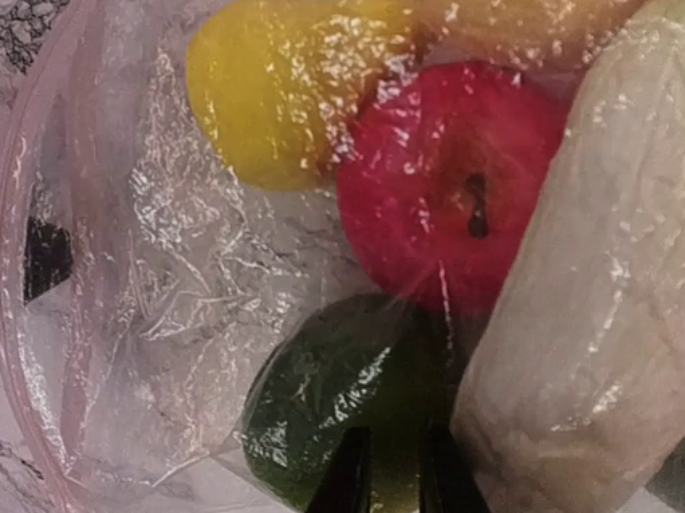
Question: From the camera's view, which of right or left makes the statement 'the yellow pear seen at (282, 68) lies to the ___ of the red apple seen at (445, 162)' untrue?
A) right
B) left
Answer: A)

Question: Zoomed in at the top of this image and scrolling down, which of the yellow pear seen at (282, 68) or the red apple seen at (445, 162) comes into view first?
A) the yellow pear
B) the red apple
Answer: A)

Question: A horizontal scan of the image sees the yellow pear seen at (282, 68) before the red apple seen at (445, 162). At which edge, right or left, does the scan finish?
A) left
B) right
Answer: B)

